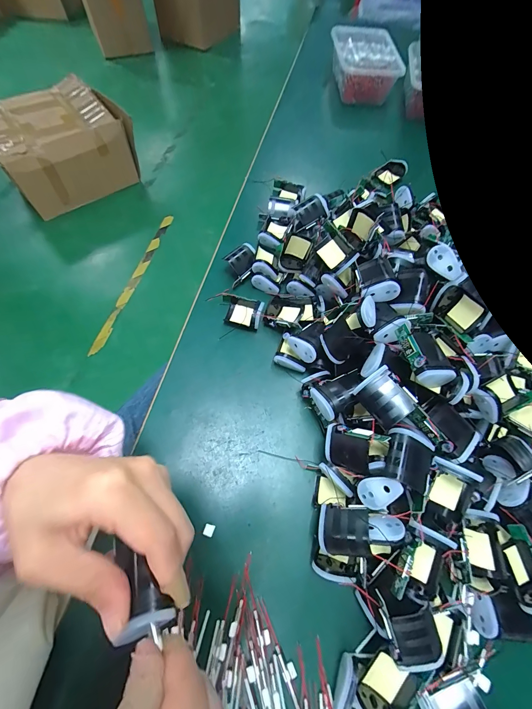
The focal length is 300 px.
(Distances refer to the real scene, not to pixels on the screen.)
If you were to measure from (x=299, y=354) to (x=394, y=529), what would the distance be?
0.564 feet

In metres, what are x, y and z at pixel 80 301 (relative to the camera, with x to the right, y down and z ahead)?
(-0.827, -0.237, 1.325)

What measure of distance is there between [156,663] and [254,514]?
0.141 metres

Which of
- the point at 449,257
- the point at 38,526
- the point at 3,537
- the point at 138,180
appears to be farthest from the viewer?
the point at 138,180

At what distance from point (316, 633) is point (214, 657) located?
79mm

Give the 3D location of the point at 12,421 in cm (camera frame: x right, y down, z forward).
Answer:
(-15.9, 4.2, 18.6)

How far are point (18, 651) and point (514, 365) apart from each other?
0.467m

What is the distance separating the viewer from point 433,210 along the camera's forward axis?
1.401 ft

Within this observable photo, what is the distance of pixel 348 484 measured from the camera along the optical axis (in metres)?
0.255

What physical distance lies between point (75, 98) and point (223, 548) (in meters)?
1.939

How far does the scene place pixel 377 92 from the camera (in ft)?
1.866

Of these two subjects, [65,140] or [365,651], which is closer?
[365,651]

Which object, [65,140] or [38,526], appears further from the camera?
[65,140]

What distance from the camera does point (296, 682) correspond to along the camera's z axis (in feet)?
0.726

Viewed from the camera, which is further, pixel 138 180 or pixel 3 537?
pixel 138 180

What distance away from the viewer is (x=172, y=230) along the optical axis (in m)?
1.365

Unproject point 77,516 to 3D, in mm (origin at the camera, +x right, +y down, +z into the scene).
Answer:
(-93, 80, 146)

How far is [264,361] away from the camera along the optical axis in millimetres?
337

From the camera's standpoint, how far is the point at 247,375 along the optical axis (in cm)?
33.0

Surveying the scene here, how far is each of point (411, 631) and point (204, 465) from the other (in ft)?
0.659

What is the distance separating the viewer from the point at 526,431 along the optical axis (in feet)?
0.969

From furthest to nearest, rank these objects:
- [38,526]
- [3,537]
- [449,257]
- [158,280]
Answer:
[158,280]
[449,257]
[3,537]
[38,526]

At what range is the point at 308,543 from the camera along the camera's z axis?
25.7cm
